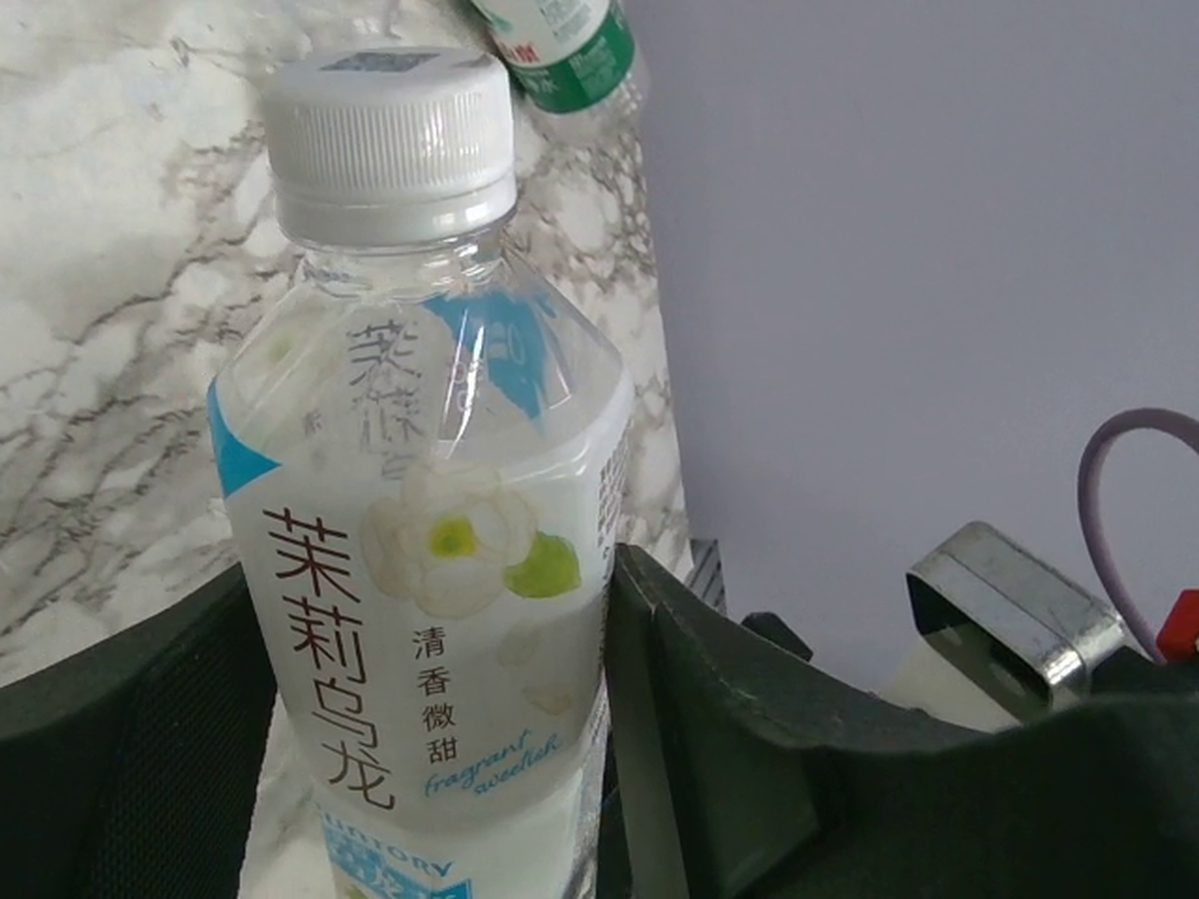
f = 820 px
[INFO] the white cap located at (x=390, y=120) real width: 0.029 metres
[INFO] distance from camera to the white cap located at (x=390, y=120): 0.089 metres
